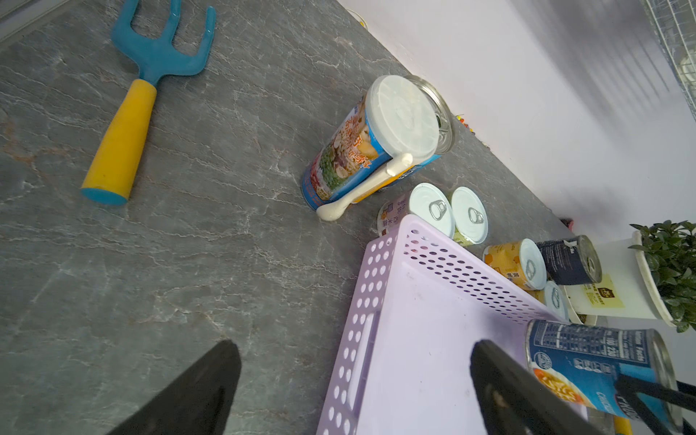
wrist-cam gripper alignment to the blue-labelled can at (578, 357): 246 millimeters right and 160 millimeters down.
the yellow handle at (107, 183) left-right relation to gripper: Left.
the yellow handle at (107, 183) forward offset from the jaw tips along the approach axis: 102 millimeters.
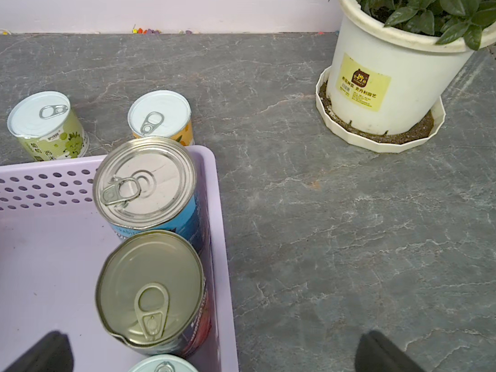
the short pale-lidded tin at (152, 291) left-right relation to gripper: Left.
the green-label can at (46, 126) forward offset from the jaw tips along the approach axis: 288 millimeters.
